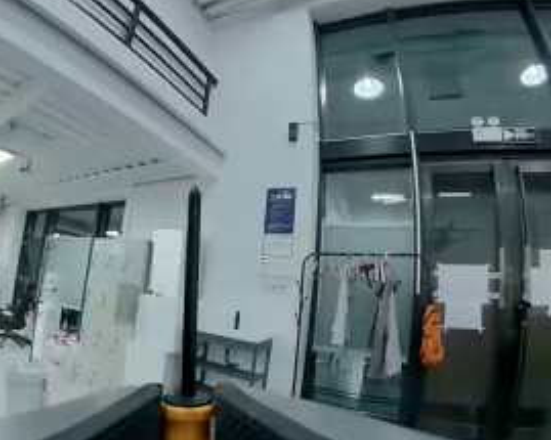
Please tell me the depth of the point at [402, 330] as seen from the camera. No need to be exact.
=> 264 cm
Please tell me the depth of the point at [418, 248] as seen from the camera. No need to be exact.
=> 273 cm
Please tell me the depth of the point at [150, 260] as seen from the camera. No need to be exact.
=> 294 cm
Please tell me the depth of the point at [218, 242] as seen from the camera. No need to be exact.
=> 312 cm
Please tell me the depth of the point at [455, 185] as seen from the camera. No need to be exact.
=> 280 cm
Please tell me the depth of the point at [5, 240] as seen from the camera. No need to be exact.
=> 439 cm
